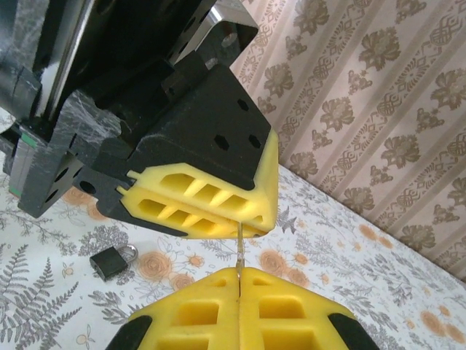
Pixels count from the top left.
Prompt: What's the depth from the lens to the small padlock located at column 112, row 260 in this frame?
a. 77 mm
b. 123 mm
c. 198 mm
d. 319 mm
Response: d.

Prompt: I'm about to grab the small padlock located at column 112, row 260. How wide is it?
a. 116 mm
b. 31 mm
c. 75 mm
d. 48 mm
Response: b.

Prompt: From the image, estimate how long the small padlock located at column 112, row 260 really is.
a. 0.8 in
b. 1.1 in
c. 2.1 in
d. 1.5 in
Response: c.

